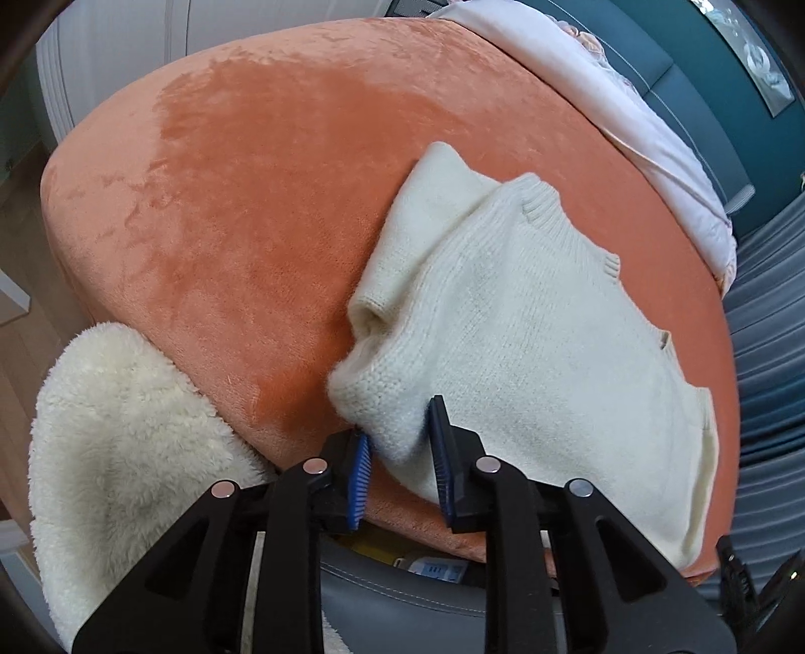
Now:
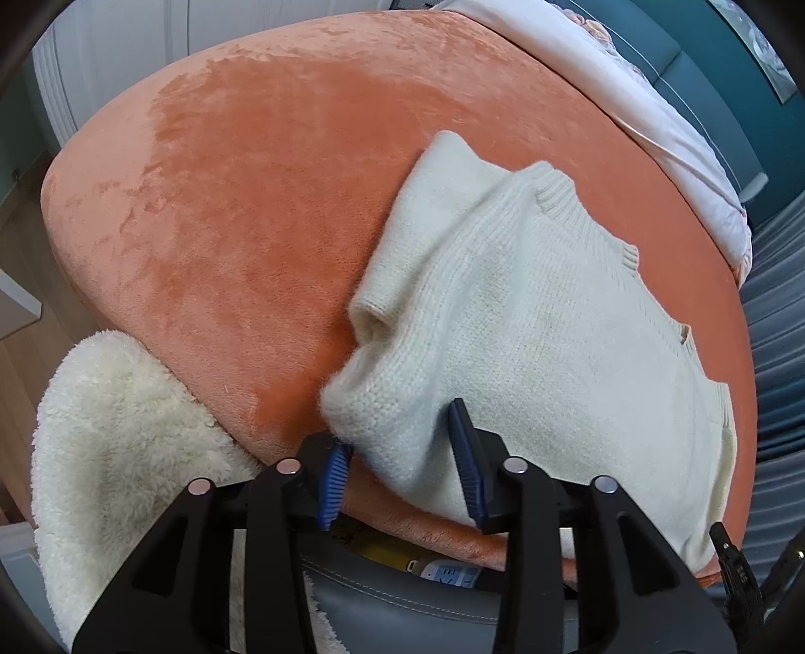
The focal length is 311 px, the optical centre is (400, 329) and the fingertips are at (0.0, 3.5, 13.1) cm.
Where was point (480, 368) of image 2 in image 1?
[469, 363]
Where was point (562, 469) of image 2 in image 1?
[546, 461]
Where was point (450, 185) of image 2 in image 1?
[442, 195]
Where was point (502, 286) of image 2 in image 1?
[489, 289]
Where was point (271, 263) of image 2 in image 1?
[274, 262]
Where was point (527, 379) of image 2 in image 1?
[512, 374]
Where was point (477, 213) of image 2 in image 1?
[468, 221]
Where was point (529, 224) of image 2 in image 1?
[515, 233]
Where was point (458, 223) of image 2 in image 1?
[450, 230]
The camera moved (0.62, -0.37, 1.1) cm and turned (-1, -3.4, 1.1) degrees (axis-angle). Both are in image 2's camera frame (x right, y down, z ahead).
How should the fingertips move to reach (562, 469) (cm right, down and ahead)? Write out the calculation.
In image 1: (546, 461)
Lens distortion: too large to triangulate
Depth ≈ 14.1 cm
Right of the camera ≈ 8.8 cm
Down from the camera ≈ 7.6 cm
Offset = (right, down, depth) - fingertips = (8.8, 7.6, 14.1) - (0.0, 3.5, 13.1) = (8.8, 4.1, 1.0) cm
Between the fingers? no
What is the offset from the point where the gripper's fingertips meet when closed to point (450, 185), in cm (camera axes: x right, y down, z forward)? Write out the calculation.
In image 1: (442, 195)
Lens distortion: small
Corrected for the turn = (442, 195) rotated by (1, 3.4, -1.1) degrees = (459, 186)
Shift in x = 459 - 450 = 9 px, too small to triangulate
Depth ≈ 17.1 cm
Right of the camera ≈ 3.0 cm
Down from the camera ≈ -8.6 cm
Offset = (right, down, depth) - fingertips = (3.0, -8.6, 17.1) - (0.0, 3.5, 13.1) = (3.0, -12.1, 4.0) cm
Between the fingers? no
